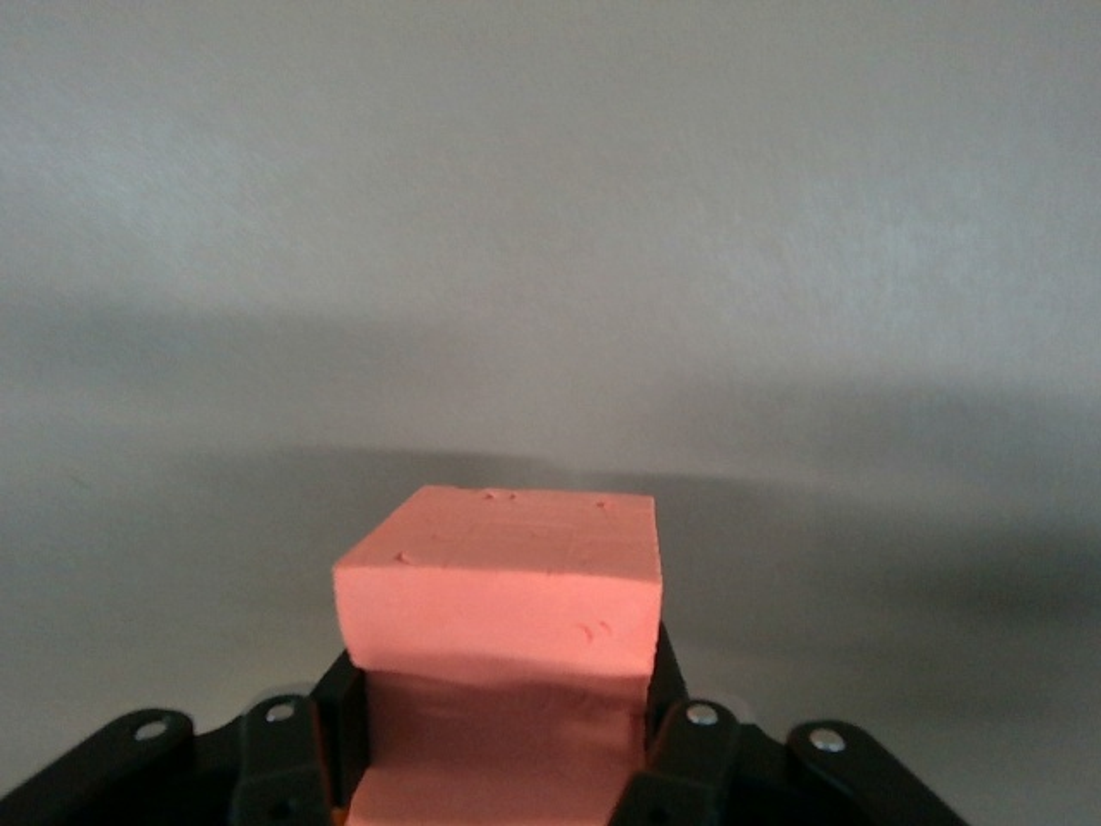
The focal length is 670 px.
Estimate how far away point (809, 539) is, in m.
0.262
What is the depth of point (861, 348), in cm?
24.9
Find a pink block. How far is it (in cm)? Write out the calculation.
Pixel: (499, 611)
Edges: (351, 656), (652, 656)
Size in the image = 652 - 351 = 301 px
True size ≈ 5.8 cm
Depth = focal length × true size / size in the image = 670 × 5.8 / 301 = 12.9 cm
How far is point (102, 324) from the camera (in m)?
0.247
